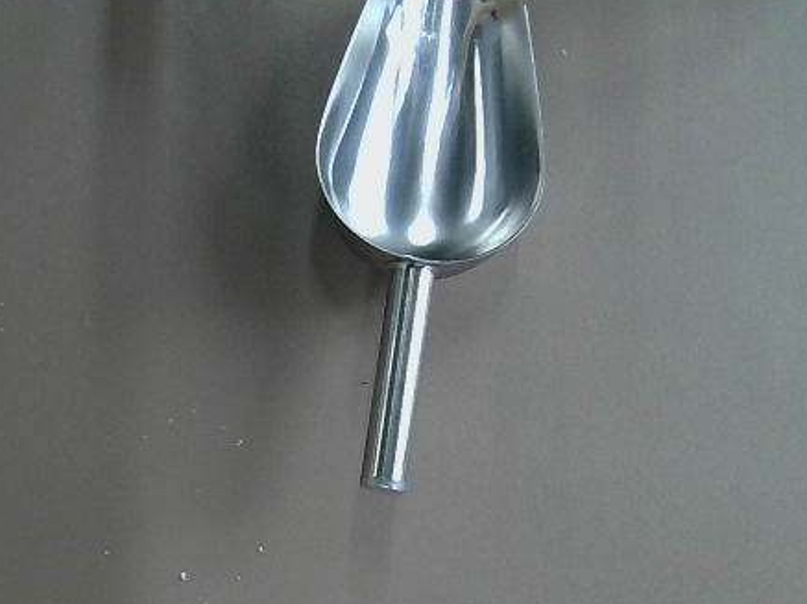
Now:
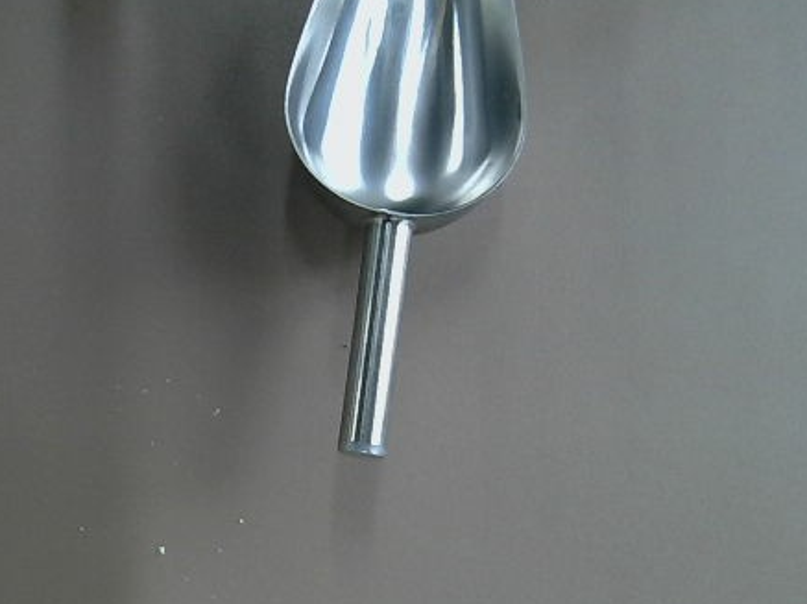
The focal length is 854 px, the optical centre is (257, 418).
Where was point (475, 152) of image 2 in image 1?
[495, 201]
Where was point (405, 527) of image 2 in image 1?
[419, 558]
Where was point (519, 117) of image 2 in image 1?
[538, 171]
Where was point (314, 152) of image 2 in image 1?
[342, 198]
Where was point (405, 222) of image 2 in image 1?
[427, 268]
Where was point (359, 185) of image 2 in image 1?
[383, 231]
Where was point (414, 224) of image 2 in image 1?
[436, 270]
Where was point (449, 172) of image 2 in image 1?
[470, 220]
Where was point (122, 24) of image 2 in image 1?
[160, 70]
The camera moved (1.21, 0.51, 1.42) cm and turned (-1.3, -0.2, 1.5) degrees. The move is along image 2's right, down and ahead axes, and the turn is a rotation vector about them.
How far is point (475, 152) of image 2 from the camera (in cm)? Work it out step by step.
In image 1: (495, 201)
Lens distortion: small
With the camera's turn undone = (495, 201) rotated by (1.3, 0.2, -1.5) degrees = (494, 174)
Disparity in y = 174 − 152 = 22 px
Pixels from centre = 174 − 418 = -244 px
Depth = (focal length × move down − pixels from centre × move ahead) ÷ disparity = (854 × 0.51 − (-244) × 1.42) ÷ 22 = (435.54 − (-346.48)) ÷ 22 = 782.02 ÷ 22 = 35.5 cm
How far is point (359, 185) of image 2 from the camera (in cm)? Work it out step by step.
In image 1: (383, 231)
Lens distortion: small
With the camera's turn undone = (383, 231) rotated by (1.3, 0.2, -1.5) degrees = (382, 207)
Disparity in x = 382 − 359 = 23 px
Pixels from centre = 382 − 257 = 125 px
Depth = (focal length × move right − pixels from centre × move ahead) ÷ disparity = (854 × 1.21 − 125 × 1.42) ÷ 23 = (1033.34 − 177.5) ÷ 23 = 855.84 ÷ 23 = 37.2 cm
